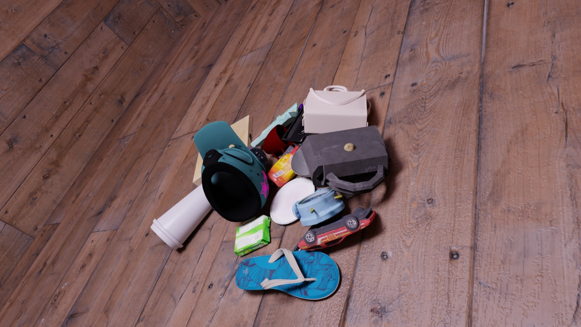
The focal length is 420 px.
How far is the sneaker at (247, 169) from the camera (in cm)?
139.8
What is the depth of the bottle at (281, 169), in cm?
126.5
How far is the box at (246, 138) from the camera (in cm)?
161.3
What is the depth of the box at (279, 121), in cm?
145.4
